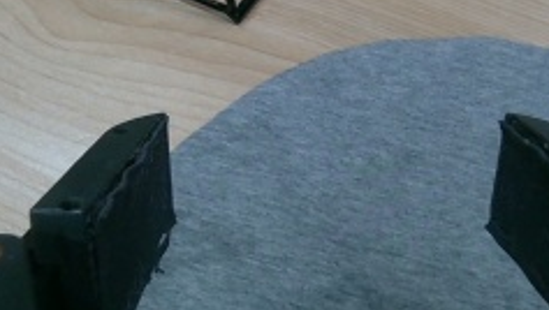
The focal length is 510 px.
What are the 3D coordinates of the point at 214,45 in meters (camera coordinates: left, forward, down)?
(0.022, 0.185, -0.041)

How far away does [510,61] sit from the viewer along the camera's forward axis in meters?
0.171

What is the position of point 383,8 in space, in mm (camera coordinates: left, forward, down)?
(-43, 191, -57)

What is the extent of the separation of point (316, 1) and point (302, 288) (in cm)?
11.1

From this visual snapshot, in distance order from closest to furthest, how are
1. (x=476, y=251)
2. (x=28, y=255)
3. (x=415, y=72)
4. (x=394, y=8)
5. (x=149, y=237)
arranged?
(x=28, y=255), (x=149, y=237), (x=476, y=251), (x=415, y=72), (x=394, y=8)

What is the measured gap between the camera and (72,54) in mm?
184

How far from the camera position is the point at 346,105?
16.6 centimetres

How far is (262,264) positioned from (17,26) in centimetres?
13.3

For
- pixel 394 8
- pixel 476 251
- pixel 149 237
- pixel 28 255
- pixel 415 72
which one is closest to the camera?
pixel 28 255

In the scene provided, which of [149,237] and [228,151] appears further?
[228,151]

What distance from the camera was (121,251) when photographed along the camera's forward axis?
0.255 feet

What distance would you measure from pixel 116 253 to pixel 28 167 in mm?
104

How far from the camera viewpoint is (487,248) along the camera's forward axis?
144 millimetres

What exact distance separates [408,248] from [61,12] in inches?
6.06

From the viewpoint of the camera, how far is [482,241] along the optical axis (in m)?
0.145

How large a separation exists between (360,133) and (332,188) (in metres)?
0.022

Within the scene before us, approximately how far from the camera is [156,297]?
0.456ft

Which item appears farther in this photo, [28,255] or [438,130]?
[438,130]

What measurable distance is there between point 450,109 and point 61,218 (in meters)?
0.132

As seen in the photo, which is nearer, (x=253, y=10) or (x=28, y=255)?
(x=28, y=255)

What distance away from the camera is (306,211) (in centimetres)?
14.9

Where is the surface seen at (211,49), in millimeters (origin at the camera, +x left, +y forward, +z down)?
(23, 184, -39)

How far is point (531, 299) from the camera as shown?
0.452ft
